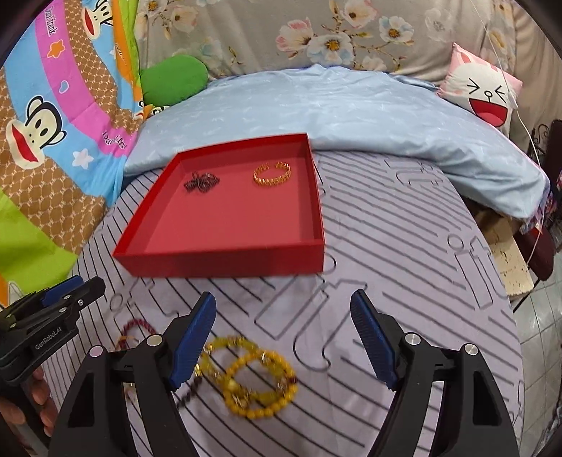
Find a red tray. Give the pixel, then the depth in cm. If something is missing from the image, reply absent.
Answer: (x=224, y=261), 20.1 centimeters
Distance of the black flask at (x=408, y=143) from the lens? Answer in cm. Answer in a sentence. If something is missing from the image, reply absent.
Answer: absent
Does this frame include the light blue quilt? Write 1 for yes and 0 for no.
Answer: 1
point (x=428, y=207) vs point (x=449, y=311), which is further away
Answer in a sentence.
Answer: Of point (x=428, y=207) and point (x=449, y=311), the more remote from the camera is point (x=428, y=207).
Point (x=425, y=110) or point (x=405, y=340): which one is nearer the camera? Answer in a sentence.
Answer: From the camera's viewpoint, the closer of point (x=425, y=110) and point (x=405, y=340) is point (x=405, y=340).
